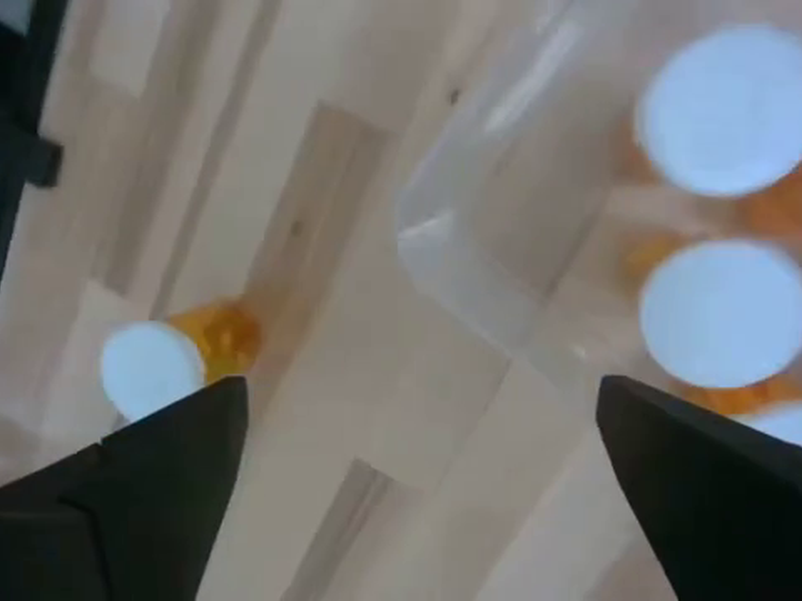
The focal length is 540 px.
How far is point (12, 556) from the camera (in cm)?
4.7
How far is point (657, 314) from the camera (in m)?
0.16
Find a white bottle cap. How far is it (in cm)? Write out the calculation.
Position in the image: (729, 297)
Edges: (727, 241), (727, 386)
Span in pixels = 386 − 241 = 145 px
True span ≈ 4.3 cm
Depth = focal length × true span / span in pixels = 540 × 4.3 / 145 = 16.0 cm
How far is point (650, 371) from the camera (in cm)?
23.2
